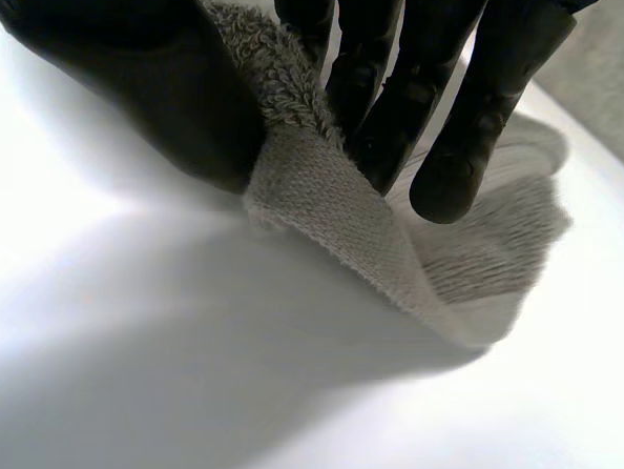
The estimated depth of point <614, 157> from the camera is 57.2 cm.
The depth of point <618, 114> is 57.1 cm.
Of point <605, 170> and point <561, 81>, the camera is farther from point <561, 81>.
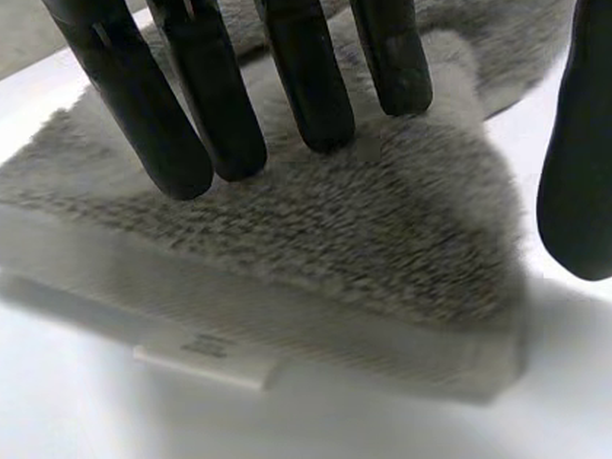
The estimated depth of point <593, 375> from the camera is 16.4 cm.
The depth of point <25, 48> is 56.1 cm.
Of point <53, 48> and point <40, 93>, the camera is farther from point <53, 48>.
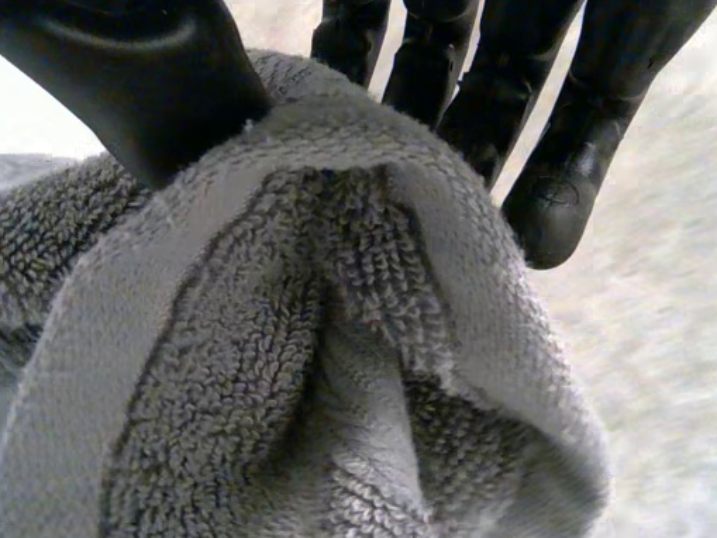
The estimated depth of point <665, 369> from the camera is 57.1 cm.
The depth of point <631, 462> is 58.3 cm.
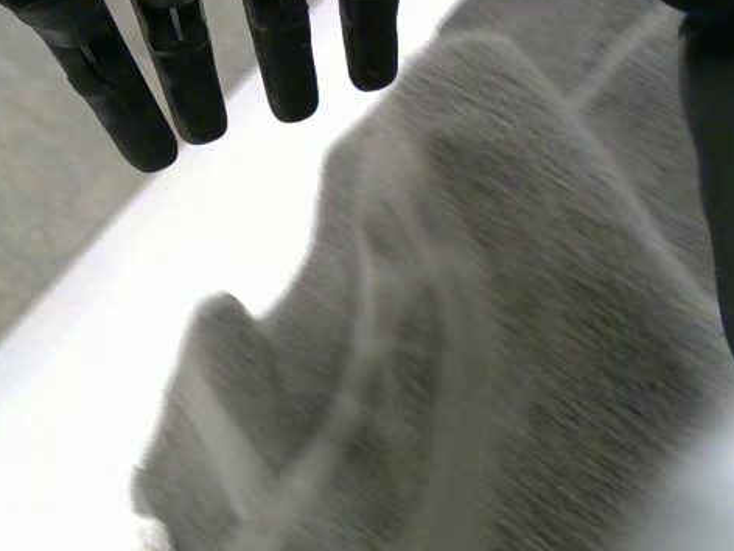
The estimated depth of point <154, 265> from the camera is 53.2 cm.
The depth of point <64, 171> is 66.5 cm.
